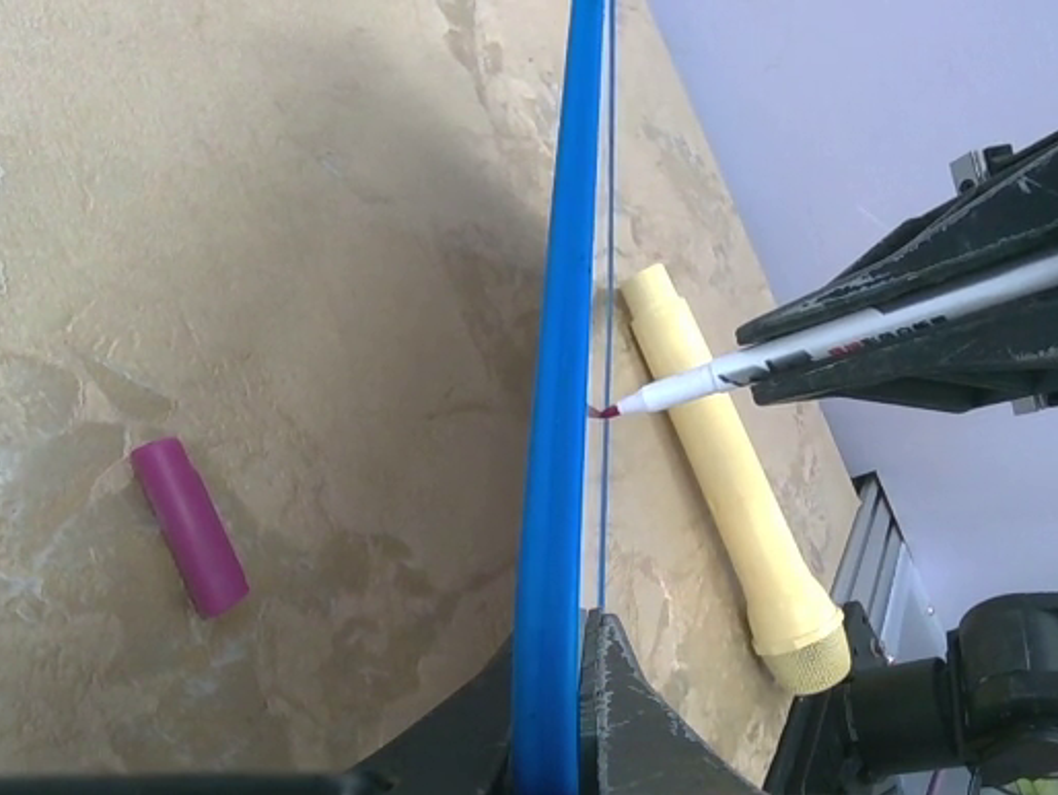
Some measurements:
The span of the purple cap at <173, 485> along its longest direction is 4.1 cm.
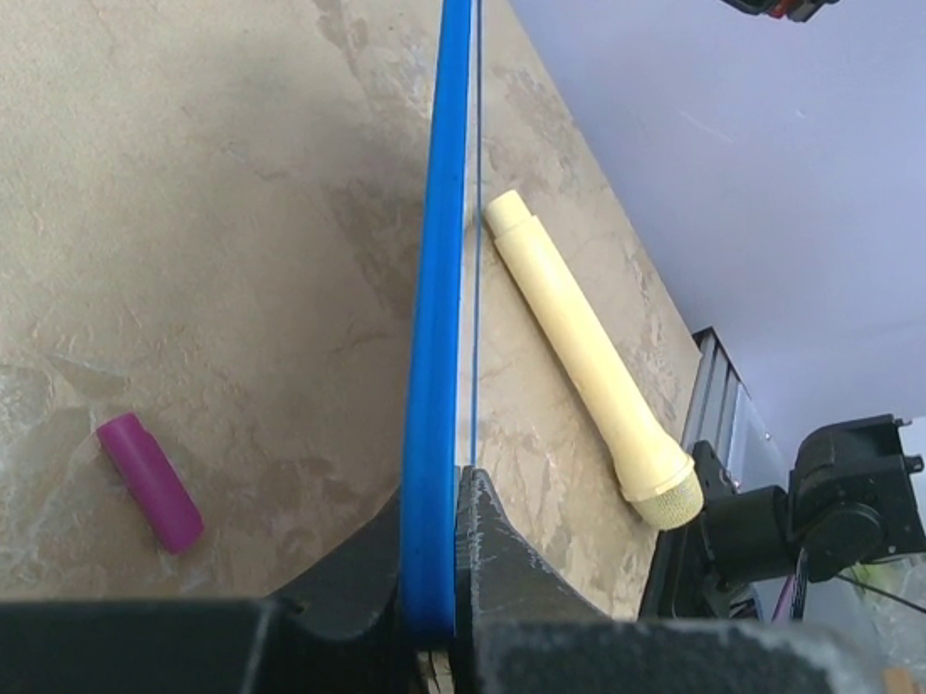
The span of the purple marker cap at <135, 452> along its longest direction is 4.1 cm.
